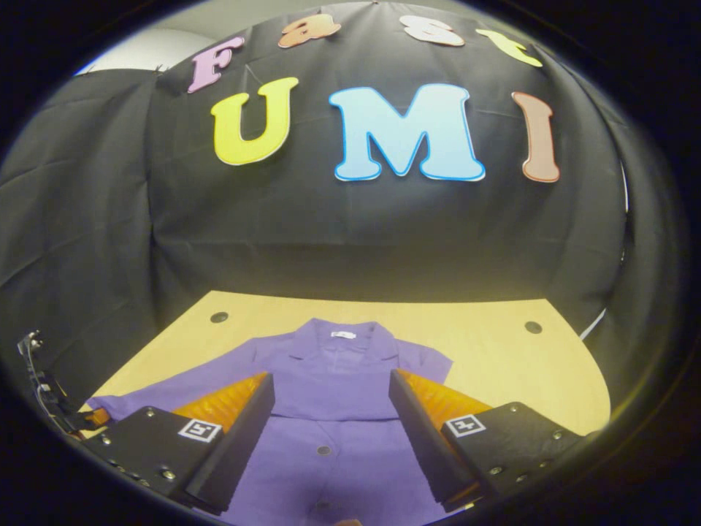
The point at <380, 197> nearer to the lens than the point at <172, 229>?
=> Yes
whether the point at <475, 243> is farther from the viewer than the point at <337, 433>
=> Yes
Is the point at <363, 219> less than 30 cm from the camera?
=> No
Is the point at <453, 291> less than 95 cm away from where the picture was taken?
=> Yes
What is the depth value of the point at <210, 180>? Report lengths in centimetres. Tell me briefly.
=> The point at <210, 180> sits 59.6 cm from the camera.
